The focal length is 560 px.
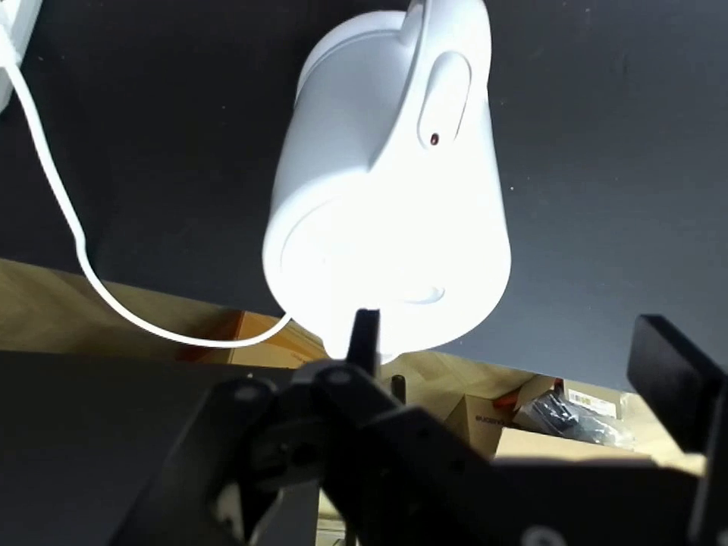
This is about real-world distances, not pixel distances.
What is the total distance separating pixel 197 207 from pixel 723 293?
1.616ft

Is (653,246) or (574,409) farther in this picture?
(574,409)

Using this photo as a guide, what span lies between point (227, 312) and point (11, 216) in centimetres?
119.3

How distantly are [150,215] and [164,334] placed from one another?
0.158m

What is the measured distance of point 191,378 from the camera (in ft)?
2.928

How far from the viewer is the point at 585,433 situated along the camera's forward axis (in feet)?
5.684

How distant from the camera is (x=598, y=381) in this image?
618mm

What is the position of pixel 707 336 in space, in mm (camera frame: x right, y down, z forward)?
(359, 66, 557)

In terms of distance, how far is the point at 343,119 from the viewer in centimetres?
26.6

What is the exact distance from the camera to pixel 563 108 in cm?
39.6

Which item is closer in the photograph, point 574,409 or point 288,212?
point 288,212

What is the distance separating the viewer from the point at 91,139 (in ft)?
1.435

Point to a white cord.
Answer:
[79, 235]

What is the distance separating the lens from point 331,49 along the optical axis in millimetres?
345

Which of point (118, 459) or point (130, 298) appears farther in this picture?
point (130, 298)

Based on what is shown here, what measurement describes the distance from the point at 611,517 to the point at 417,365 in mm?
1729

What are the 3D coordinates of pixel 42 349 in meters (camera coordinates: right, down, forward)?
(-1.028, 0.248, 1.877)

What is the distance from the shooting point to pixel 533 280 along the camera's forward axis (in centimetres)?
51.7
